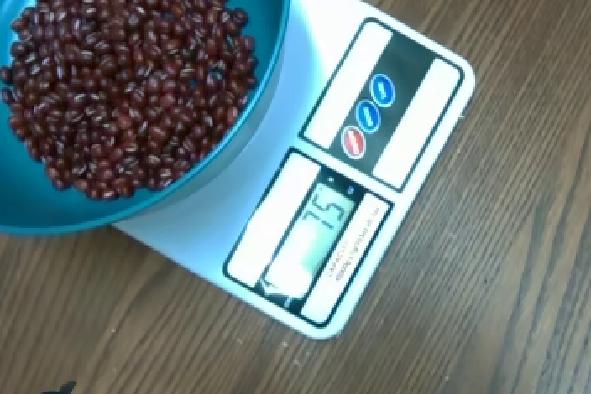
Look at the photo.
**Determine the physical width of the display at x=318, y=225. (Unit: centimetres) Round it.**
Around 2 centimetres, I'd say.

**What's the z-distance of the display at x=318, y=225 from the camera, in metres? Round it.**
Around 0.26 metres.

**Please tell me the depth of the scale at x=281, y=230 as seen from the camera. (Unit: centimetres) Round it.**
26 centimetres.

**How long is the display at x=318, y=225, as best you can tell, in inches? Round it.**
Roughly 2 inches at its longest.

